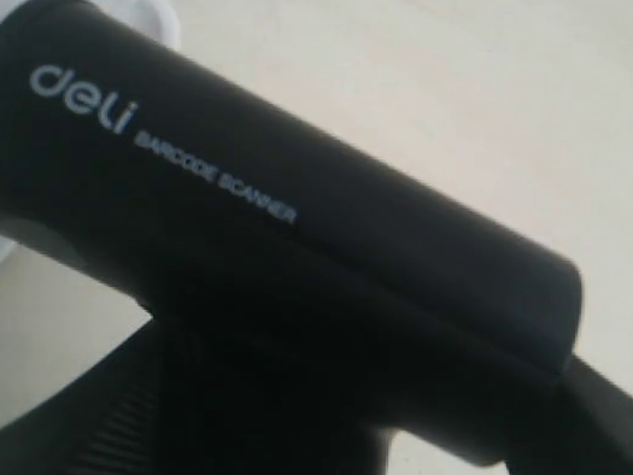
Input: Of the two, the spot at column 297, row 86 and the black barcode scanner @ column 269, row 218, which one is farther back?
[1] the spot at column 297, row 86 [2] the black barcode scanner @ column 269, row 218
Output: [1] the spot at column 297, row 86
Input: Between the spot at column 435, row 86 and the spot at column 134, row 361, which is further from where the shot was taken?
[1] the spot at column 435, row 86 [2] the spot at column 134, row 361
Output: [1] the spot at column 435, row 86
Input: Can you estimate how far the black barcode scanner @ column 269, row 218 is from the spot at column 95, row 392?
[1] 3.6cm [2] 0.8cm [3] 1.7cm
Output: [1] 3.6cm
